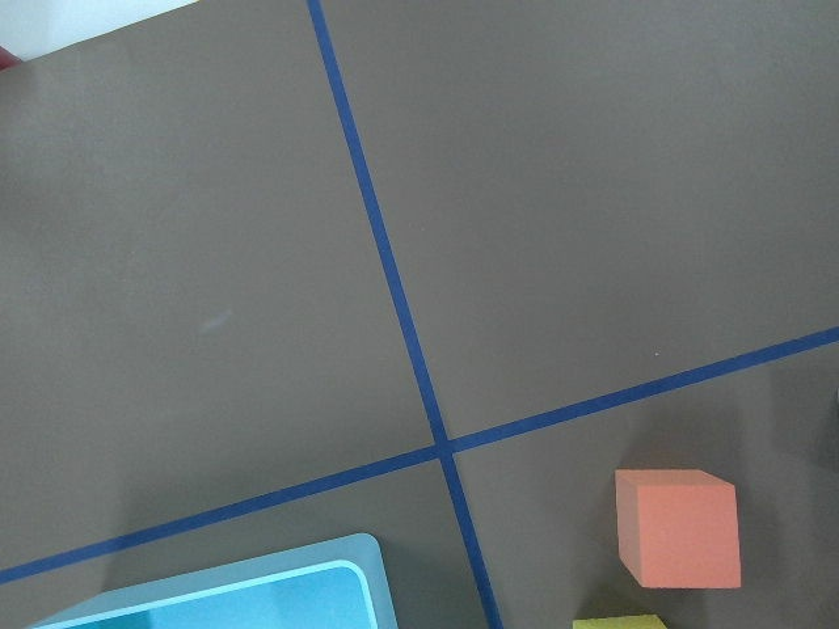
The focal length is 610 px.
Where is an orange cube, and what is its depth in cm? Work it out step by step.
Position in the image: (677, 514)
Endpoints: (618, 528), (737, 528)
Apparent span = 737 - 618 = 119 px
Actual span: about 7.9 cm
Depth = focal length * actual span / apparent span = 610 * 7.9 / 119 = 40.5 cm
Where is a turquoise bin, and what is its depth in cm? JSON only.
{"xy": [328, 583], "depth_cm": 45.0}
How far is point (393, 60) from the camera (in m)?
0.48
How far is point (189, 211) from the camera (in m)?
0.48
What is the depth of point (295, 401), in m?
0.46
